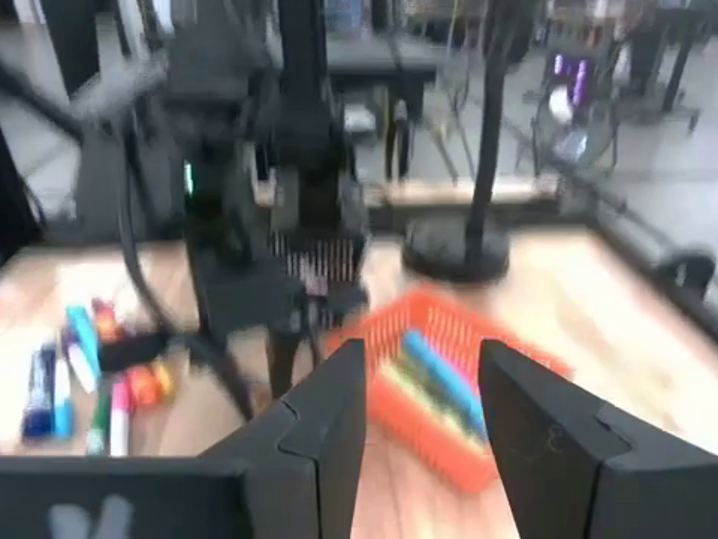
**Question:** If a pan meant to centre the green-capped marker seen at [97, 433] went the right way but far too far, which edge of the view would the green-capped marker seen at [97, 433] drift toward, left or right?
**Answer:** right

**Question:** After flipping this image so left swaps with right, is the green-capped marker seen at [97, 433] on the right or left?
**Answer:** right

